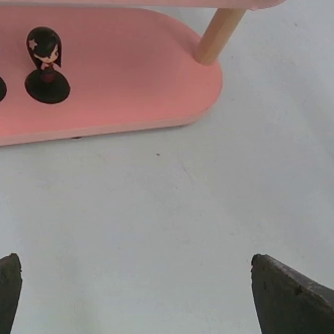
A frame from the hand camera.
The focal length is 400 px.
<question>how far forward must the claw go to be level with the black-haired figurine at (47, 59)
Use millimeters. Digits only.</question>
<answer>291</answer>
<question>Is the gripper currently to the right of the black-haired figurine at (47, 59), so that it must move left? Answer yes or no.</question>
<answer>Yes</answer>
